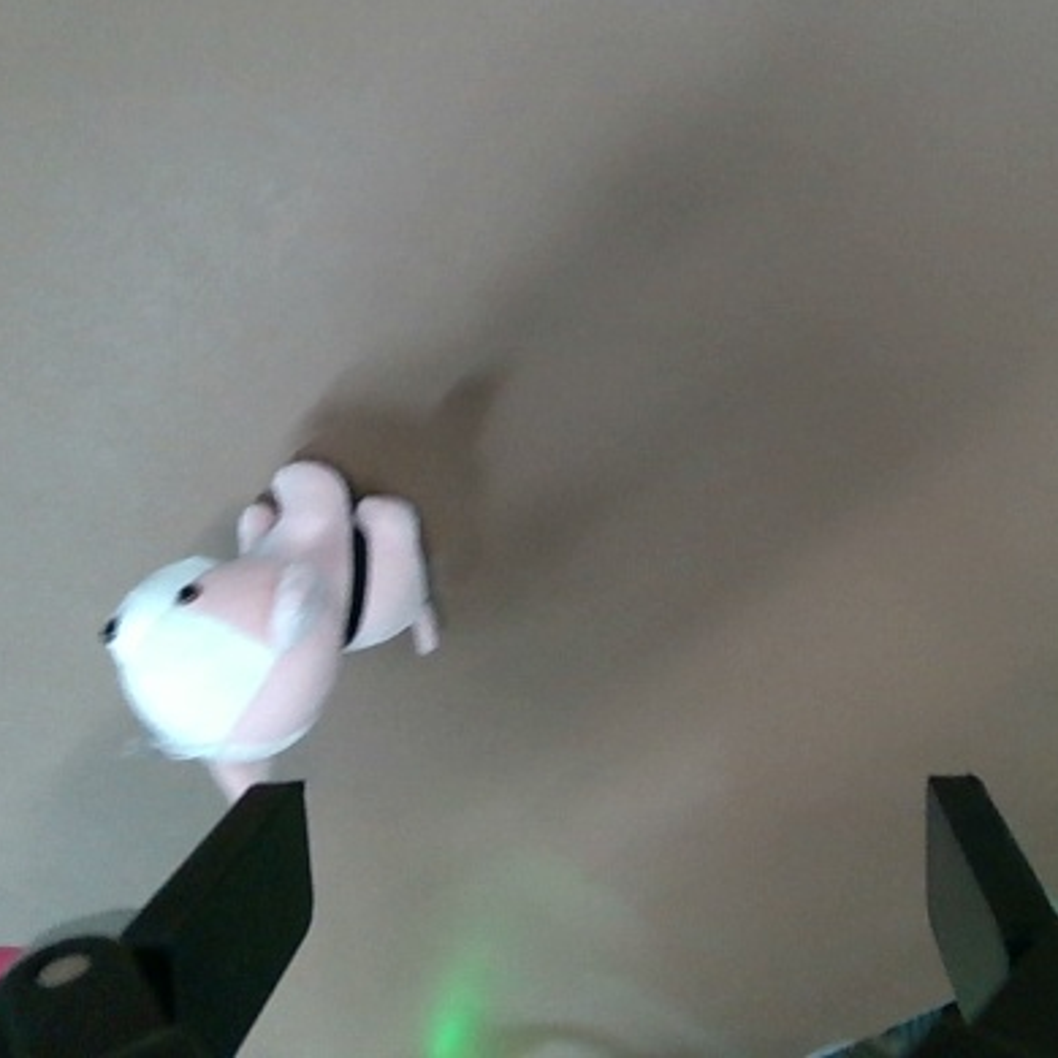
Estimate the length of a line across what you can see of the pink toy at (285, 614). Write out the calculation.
Real size: about 18.2 cm
Endpoints: (145, 723), (413, 516)
Size in the image = sqrt((413 - 145)^2 + (723 - 516)^2) = 339 px
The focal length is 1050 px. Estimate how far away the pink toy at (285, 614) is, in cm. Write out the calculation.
Distance from the camera = focal length * real size / size in the image = 1050 * 18.2 / 339 = 56.4 cm
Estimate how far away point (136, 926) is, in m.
0.114
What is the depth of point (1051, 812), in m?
0.789
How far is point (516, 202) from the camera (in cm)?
54.5
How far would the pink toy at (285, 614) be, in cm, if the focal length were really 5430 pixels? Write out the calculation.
Distance from the camera = focal length * real size / size in the image = 5430 * 18.2 / 339 = 291.5 cm
